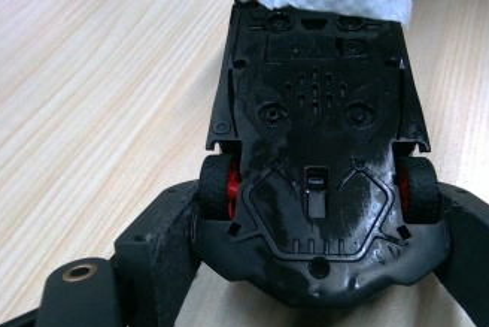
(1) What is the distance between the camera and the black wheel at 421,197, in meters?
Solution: 0.079
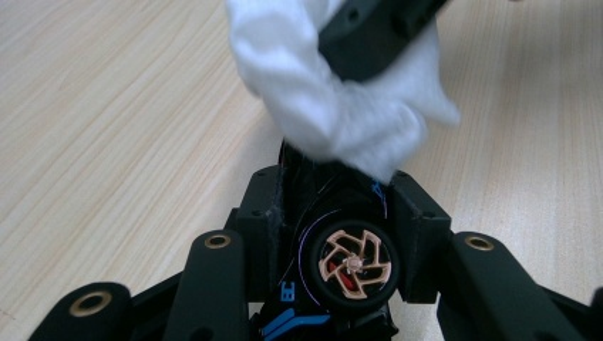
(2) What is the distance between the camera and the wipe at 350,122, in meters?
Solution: 0.081
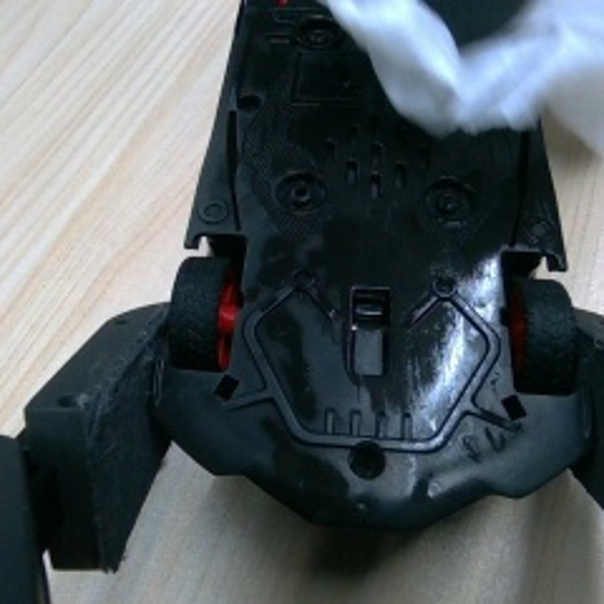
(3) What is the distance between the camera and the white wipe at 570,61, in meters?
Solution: 0.103
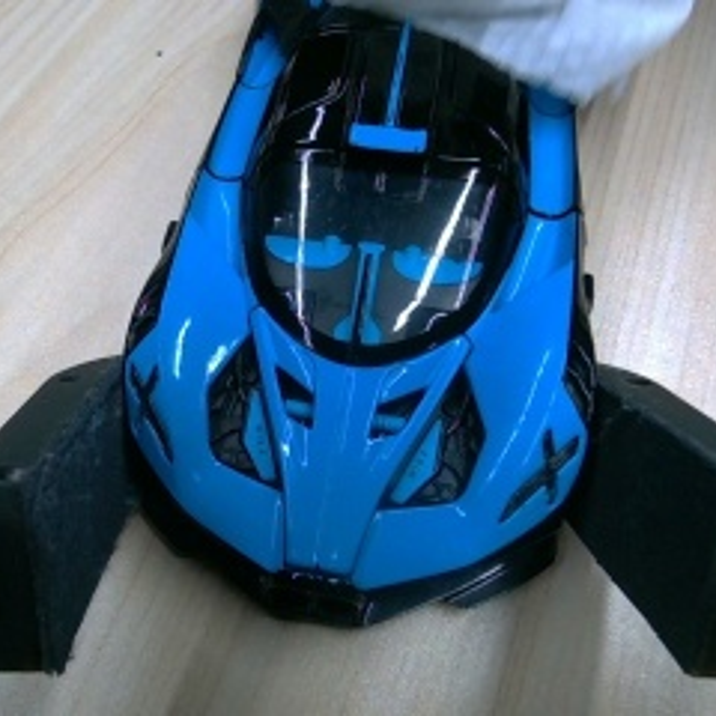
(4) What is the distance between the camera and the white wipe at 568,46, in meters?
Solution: 0.098
